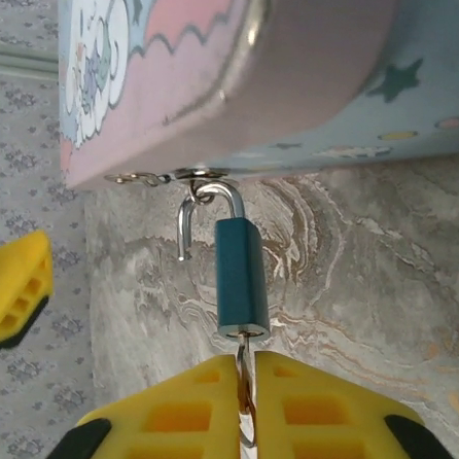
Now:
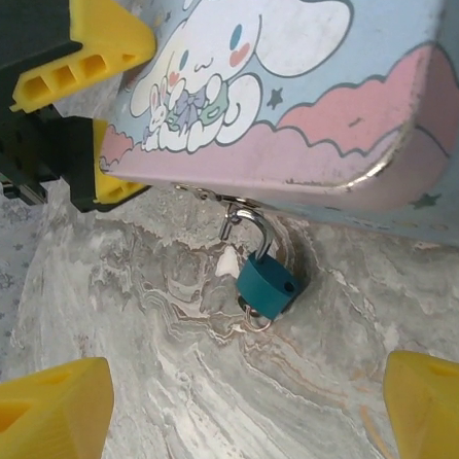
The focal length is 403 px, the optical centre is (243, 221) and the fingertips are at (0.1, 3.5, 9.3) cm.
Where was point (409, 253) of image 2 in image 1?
[456, 162]
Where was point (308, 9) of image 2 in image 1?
out of view
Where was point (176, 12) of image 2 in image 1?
out of view
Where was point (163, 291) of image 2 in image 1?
[196, 300]
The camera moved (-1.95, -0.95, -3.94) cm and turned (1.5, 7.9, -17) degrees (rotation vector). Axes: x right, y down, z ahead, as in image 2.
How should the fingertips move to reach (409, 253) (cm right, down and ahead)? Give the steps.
Same point in image 1: (456, 162)
Lens distortion: small
Corrected for the turn = (456, 162) rotated by (-1.5, -7.9, 17) degrees = (396, 229)
Disparity in y = 229 - 253 = -24 px
Pixels from centre = 229 - 221 = 8 px
Depth = (focal length × move down - pixels from centre × move ahead) / disparity = (403 × (-0.95) - 8 × (-3.94)) / (-24) = (-382.85 - (-31.52)) / (-24) = -351.33 / (-24) = 14.6 cm
Right of the camera = (x - centre x) × depth / focal length = (409 - 243) × 14.6 / 403 = 6.0 cm
Down from the camera = (y - centre y) × depth / focal length = (253 - 221) × 14.6 / 403 = 1.2 cm
Offset = (right, down, depth) - fingertips = (6.0, 1.2, 14.6) - (0.1, 3.5, 9.3) = (5.9, -2.3, 5.3) cm
If I closed now, would that point be between the fingertips? no
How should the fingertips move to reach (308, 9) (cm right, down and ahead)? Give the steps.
Same point in image 1: out of view, so can't triangulate
Depth by eye ≈ 9.3 cm
Right of the camera = (x - centre x) × depth / focal length = (308 - 243) × 9.3 / 403 = 1.5 cm
Down from the camera = (y - centre y) × depth / focal length = (9 - 221) × 9.3 / 403 = -4.9 cm
Offset = (right, down, depth) - fingertips = (1.5, -4.9, 9.3) - (0.1, 3.5, 9.3) = (1.4, -8.4, 0.0) cm
If I closed now, would that point be between the fingertips? no
